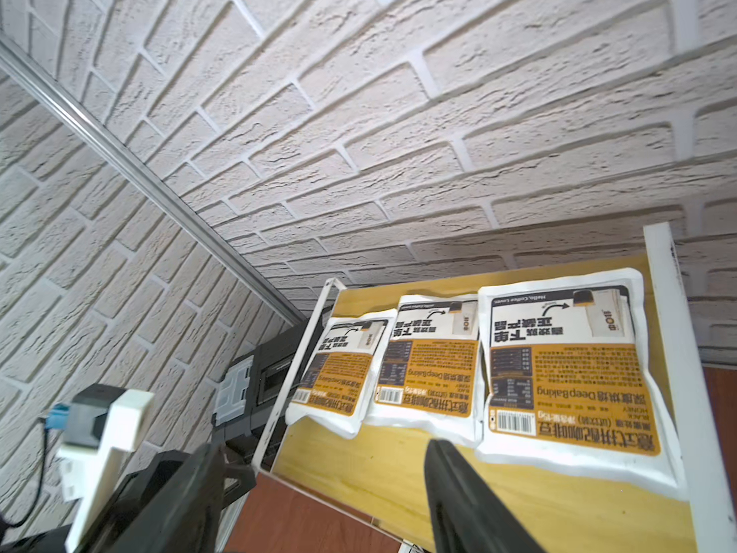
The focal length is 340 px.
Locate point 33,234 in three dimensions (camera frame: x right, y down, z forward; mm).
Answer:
(-607, -71, 536)

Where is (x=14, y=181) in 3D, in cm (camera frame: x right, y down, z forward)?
(-62.9, -15.6, 51.8)

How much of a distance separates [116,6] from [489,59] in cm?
44.9

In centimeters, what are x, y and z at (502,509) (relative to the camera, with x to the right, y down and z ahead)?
(2.6, 4.4, 7.2)

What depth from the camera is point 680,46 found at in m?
0.258

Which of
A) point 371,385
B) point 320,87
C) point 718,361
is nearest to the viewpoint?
point 371,385

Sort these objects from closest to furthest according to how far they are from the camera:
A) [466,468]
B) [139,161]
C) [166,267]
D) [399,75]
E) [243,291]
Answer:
[466,468]
[399,75]
[139,161]
[166,267]
[243,291]

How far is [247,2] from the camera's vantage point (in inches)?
12.90

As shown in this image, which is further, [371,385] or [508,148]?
[508,148]

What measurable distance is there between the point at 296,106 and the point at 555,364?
1.221ft

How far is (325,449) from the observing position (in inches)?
11.72

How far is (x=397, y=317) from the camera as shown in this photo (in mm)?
332

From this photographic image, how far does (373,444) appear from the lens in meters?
0.276

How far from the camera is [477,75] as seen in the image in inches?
12.53

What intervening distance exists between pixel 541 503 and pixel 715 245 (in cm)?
33.4

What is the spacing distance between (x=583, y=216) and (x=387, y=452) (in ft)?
1.044

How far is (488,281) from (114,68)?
1.956 ft

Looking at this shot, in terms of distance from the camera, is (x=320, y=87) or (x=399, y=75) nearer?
(x=399, y=75)

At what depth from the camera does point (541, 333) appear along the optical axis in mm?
244

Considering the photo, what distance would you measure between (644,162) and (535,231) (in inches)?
4.88

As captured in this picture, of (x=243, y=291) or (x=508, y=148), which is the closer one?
(x=508, y=148)

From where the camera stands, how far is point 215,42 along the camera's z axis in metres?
0.376

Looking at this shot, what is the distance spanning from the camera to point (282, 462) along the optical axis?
1.014 ft
